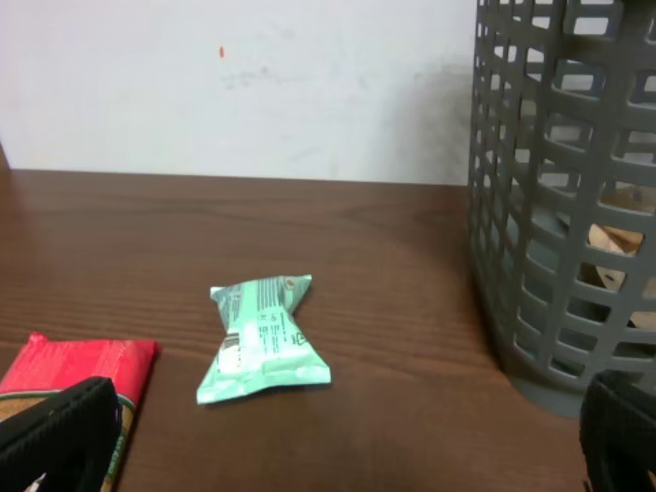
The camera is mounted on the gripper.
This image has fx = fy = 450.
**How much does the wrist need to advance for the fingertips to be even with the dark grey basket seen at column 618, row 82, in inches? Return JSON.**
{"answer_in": 4.4}

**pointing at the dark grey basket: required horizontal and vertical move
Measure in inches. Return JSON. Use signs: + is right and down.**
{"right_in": 4.5, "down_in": -2.1}

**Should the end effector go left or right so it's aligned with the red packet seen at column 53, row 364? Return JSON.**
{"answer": "left"}

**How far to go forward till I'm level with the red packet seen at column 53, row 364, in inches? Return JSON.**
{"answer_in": 6.4}

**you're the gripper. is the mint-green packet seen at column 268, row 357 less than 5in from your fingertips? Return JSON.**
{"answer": false}

